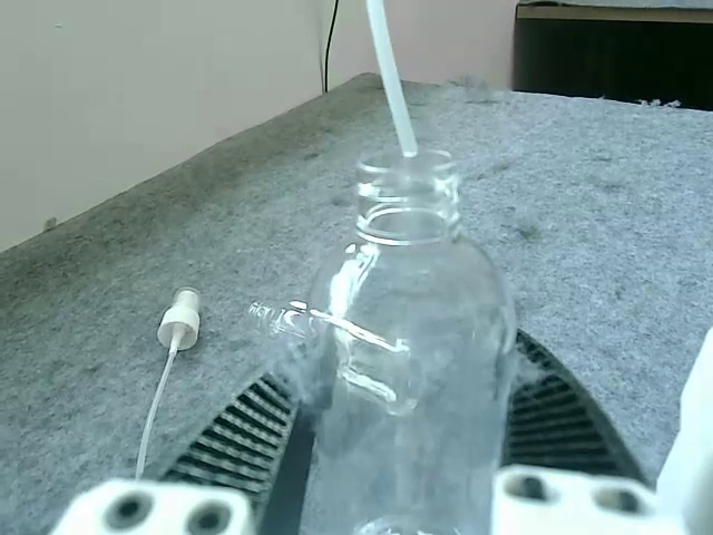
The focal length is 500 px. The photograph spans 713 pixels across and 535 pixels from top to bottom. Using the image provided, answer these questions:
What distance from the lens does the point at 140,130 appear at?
0.50 m

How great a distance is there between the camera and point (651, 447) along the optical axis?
225mm

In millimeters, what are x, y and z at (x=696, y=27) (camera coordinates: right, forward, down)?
(620, 908, -436)

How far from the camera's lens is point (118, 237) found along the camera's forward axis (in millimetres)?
429

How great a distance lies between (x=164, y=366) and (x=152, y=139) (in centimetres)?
29.9

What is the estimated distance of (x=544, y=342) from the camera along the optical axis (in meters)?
0.28

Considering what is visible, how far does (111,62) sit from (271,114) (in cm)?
20.4

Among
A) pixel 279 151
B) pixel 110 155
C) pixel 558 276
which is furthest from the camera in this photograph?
pixel 279 151

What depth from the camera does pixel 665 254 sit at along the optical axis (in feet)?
1.09

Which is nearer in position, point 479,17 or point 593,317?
point 593,317

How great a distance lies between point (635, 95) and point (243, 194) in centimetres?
93.5

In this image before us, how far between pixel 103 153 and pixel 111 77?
70 millimetres

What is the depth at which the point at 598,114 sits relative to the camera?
0.53 m

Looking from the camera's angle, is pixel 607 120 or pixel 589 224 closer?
pixel 589 224

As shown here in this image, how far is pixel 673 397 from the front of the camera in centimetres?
24.4

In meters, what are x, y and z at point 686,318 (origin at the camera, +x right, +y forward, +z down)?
(0.187, 0.286, 0.029)

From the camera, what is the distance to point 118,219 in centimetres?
45.4

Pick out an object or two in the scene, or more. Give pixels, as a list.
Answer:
- clear bottle (406, 358)
